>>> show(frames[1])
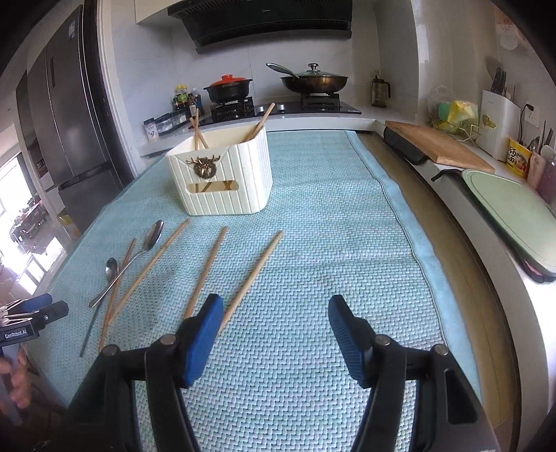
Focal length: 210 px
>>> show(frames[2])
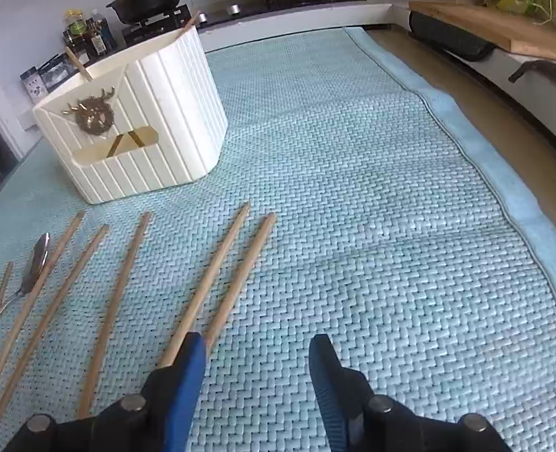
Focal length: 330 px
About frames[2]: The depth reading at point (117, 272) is 23.3cm.
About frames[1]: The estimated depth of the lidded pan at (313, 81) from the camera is 71.2cm.
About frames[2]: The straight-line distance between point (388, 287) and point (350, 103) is 22.8cm.
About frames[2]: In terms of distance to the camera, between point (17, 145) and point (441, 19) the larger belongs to point (17, 145).
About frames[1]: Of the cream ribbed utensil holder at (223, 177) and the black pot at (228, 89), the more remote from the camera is the black pot.
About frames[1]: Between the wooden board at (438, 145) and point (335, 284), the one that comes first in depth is point (335, 284).
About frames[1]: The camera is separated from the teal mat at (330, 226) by 32.3cm.
